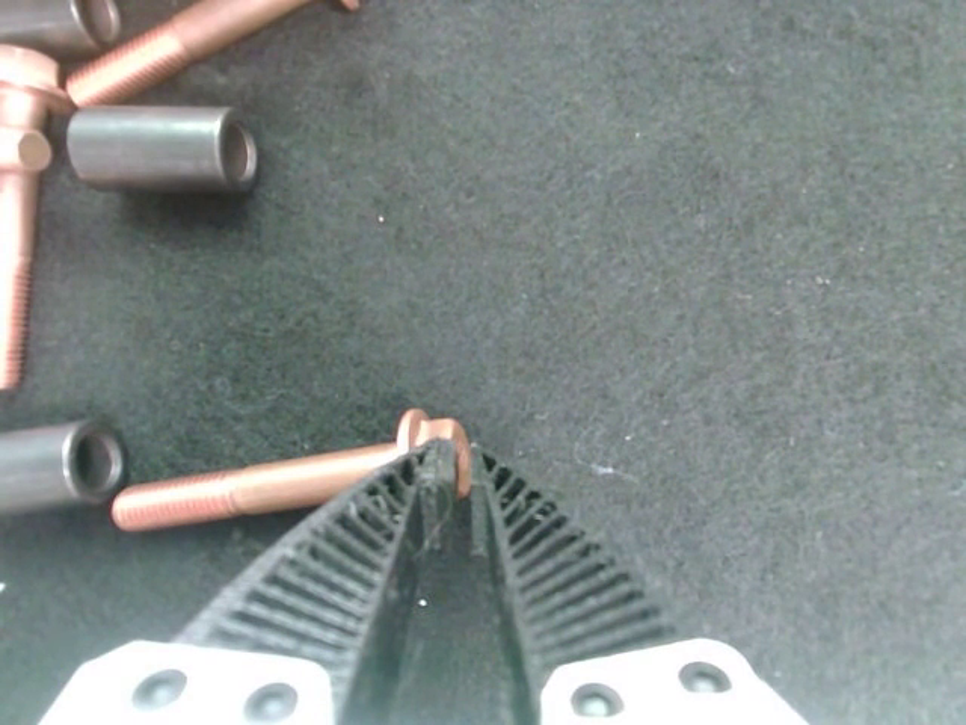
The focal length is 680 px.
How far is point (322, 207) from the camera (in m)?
0.157
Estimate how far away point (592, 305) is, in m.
0.145
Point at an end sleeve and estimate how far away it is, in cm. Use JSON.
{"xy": [61, 461], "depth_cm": 14.2}
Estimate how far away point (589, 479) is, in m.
0.140
